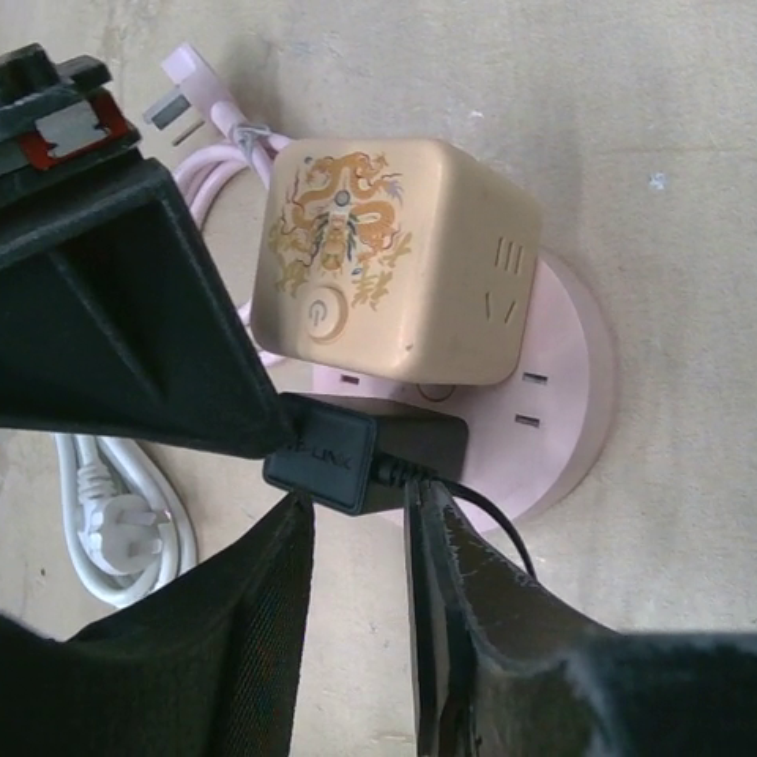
Input: If things can only be pushed rightward in the camera's view, which of the black adapter plug or the round pink power strip should be pushed to widen the gap between them?
(A) the black adapter plug (B) the round pink power strip
Output: (B)
Input: Compared with the round pink power strip, does the cream cube adapter have more room between it and the photo's bottom edge?
(A) yes (B) no
Output: (A)
Input: Sweeping your eyes left to right across the picture, which one do you see second, the round pink power strip or the black adapter plug?
(A) the black adapter plug (B) the round pink power strip
Output: (B)
